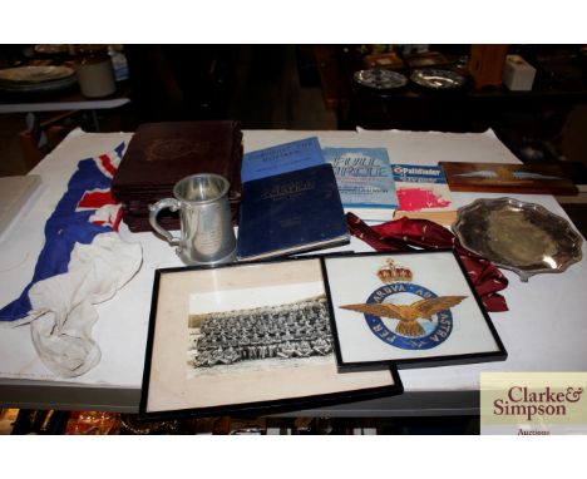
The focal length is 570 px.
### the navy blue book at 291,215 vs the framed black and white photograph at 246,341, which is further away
The navy blue book is deeper.

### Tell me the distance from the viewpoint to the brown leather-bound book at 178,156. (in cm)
About 92.4 centimetres.

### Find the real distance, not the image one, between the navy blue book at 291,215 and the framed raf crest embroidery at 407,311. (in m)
About 0.240 metres, straight-line.

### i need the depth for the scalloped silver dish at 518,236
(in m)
It's 0.879 metres away.

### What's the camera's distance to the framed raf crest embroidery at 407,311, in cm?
Around 75.2 centimetres.

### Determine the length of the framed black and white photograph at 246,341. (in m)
Around 0.318 metres, longest side.

